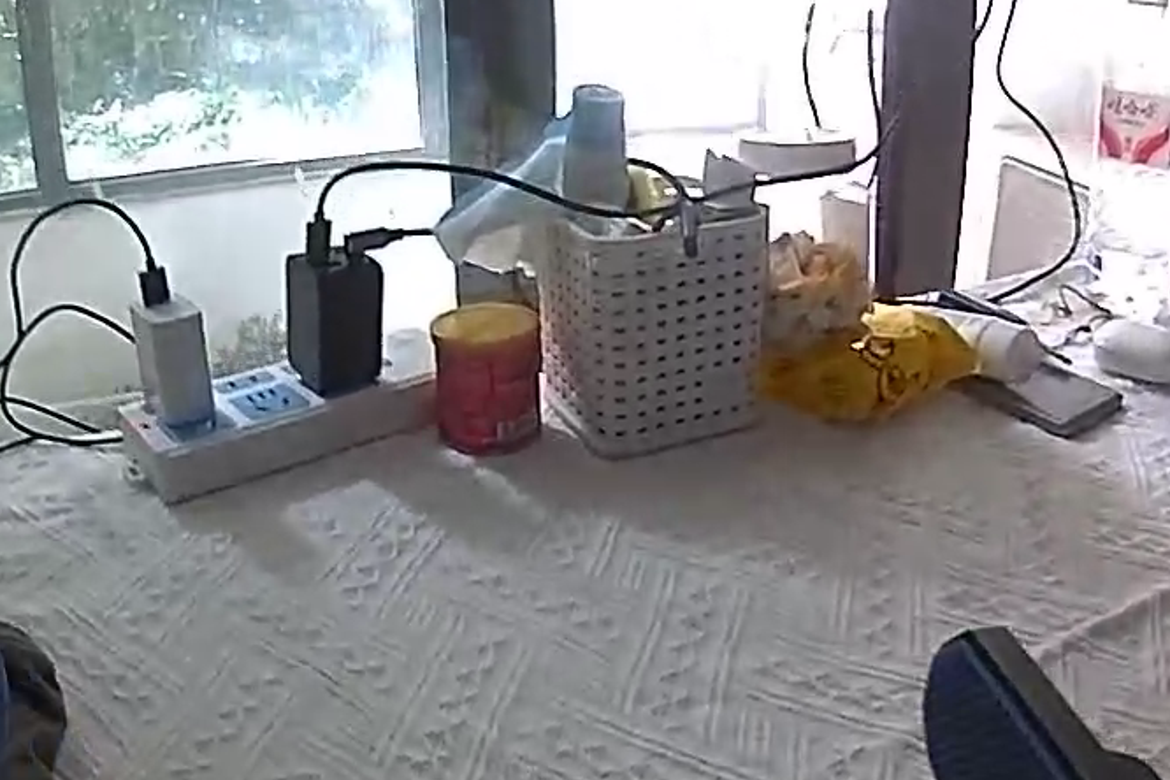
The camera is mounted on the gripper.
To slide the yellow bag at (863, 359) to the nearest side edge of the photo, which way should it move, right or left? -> Right.
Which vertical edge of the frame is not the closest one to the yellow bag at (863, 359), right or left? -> Left.
